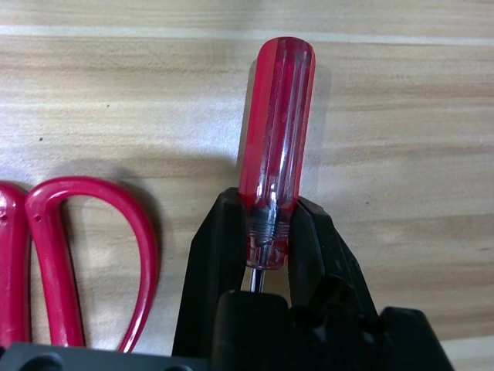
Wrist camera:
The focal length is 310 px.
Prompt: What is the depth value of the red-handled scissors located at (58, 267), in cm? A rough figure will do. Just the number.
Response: 11

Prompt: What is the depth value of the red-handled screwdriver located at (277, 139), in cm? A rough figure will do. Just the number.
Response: 10

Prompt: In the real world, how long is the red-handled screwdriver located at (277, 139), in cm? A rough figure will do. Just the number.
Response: 8

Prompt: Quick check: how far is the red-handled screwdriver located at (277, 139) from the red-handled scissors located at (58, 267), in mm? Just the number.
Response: 91

